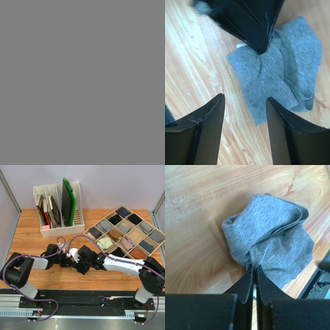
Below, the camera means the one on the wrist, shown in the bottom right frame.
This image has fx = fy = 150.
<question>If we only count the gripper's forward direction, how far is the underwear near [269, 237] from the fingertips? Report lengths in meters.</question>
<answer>about 0.023 meters</answer>
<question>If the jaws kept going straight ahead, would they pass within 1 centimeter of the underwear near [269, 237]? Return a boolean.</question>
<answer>false</answer>
